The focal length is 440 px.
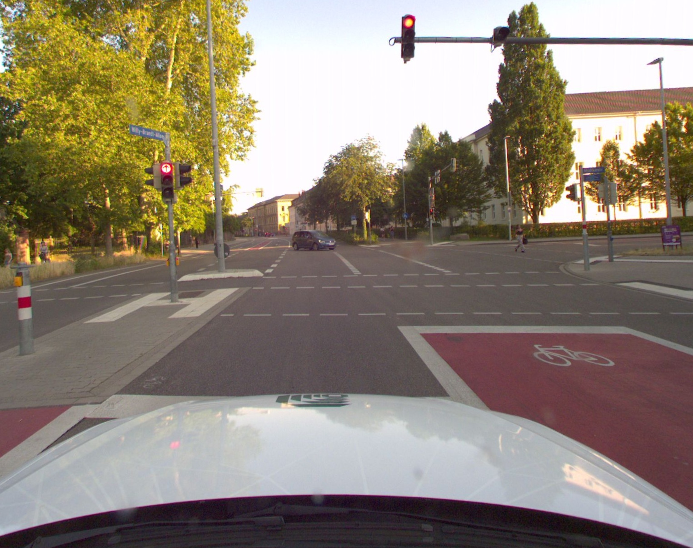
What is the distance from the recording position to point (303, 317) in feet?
25.8

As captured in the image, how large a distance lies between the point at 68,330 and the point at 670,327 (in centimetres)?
975

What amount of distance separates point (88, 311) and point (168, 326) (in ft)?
11.4

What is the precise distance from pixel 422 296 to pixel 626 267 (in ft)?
32.1

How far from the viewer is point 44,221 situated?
4877cm

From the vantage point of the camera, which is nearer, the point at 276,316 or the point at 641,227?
the point at 276,316

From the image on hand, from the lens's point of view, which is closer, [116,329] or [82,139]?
[116,329]

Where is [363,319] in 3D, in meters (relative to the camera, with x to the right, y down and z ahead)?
(0.25, 0.74, 7.68)

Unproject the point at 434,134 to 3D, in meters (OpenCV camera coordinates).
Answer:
(10.56, -17.02, 54.00)

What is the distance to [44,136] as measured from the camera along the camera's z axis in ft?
80.7

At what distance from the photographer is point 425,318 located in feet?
25.6

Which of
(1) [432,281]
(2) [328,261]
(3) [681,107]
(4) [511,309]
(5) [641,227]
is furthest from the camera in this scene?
(3) [681,107]

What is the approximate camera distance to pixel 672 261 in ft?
57.0

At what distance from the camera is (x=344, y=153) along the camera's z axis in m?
44.6

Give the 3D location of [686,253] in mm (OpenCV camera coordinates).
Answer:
(14071, -960, 19840)

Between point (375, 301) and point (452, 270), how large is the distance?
7.84 meters

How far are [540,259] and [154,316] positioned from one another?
17761 millimetres

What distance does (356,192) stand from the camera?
42026 millimetres

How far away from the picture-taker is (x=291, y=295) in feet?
34.6

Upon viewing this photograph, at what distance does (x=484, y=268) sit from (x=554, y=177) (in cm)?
2747

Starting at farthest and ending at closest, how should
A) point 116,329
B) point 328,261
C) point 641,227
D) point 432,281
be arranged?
point 641,227 > point 328,261 > point 432,281 > point 116,329

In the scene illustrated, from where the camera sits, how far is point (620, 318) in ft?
26.2

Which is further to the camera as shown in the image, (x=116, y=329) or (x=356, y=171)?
(x=356, y=171)
